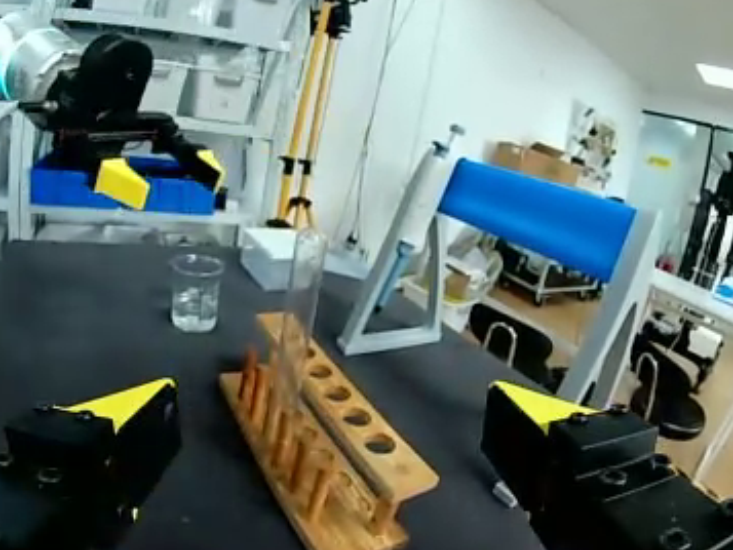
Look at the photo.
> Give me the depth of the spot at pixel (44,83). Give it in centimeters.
approximately 30.1 centimeters
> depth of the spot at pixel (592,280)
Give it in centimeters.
approximately 366.7 centimeters
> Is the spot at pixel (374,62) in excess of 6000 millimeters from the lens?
nope
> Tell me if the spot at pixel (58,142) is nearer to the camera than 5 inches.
nope
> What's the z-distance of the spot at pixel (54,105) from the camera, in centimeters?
approximately 29.8 centimeters
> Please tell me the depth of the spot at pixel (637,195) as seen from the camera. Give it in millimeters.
approximately 5136 millimeters
